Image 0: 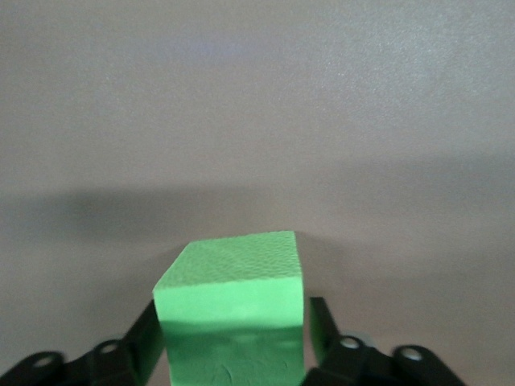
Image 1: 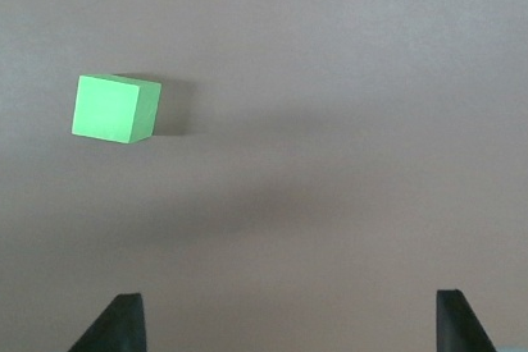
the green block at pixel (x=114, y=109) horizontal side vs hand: Left.
